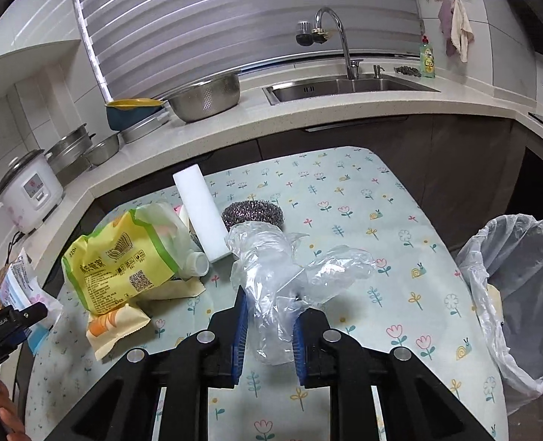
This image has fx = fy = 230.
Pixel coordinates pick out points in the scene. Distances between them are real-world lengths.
how far away is the spot at (x=146, y=73) from the spot at (x=244, y=416)
=> approx. 125.3 cm
Which is farther from the spot the photo was taken from, the spot at (x=414, y=149) or the spot at (x=238, y=171)?
=> the spot at (x=414, y=149)
Could you estimate how far the spot at (x=318, y=184) is from the camera?
=> approx. 35.8 cm
From where this photo was taken, how far away is the spot at (x=146, y=73)?
=> approx. 82.9 cm
Is the spot at (x=244, y=416) further back in the scene than the spot at (x=466, y=281)? Answer yes or no.
=> no
Estimate how far from the lens the spot at (x=219, y=406) is.
=> approx. 15.0 cm
